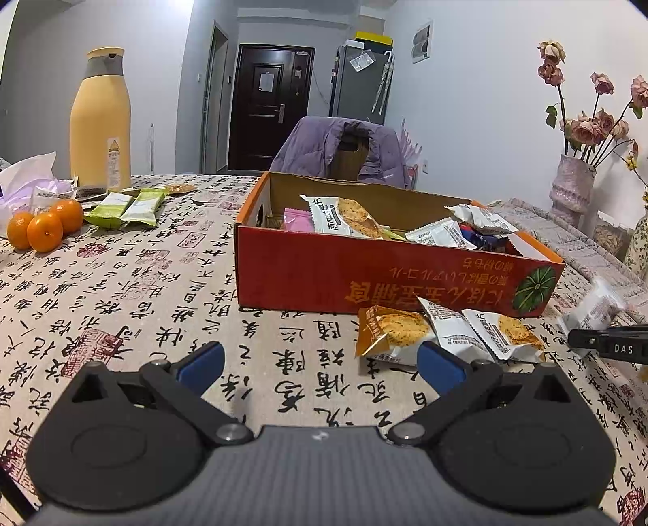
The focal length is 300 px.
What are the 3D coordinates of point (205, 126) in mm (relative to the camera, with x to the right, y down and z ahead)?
(-1386, -1730, 3152)

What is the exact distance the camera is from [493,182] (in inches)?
46.80

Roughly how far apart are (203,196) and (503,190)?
1.20 metres

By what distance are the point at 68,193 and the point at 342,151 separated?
108.5 centimetres

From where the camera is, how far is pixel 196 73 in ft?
7.76

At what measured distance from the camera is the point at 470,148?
4.471 feet

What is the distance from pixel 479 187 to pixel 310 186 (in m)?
1.22

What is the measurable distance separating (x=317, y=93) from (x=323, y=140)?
3633mm

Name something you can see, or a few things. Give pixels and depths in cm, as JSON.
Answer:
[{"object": "purple jacket", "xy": [316, 145], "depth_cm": 117.1}, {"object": "grey fridge", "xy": [361, 83], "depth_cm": 261.6}, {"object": "dark door", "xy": [269, 107], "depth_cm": 410.2}, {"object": "tall yellow flask", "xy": [101, 121], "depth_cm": 39.5}]

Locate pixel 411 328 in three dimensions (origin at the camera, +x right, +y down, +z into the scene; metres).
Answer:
(0.058, 0.038, 0.187)

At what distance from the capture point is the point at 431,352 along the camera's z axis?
0.12 metres

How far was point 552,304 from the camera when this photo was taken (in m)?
0.30

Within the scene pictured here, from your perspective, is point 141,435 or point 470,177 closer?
point 141,435

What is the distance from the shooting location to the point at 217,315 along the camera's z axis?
0.22 m

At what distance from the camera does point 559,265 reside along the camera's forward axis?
9.43 inches

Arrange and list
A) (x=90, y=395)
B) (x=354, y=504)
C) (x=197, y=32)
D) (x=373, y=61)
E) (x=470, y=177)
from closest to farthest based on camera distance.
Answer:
(x=354, y=504) → (x=90, y=395) → (x=470, y=177) → (x=197, y=32) → (x=373, y=61)

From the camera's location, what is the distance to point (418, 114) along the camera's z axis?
2.01 metres
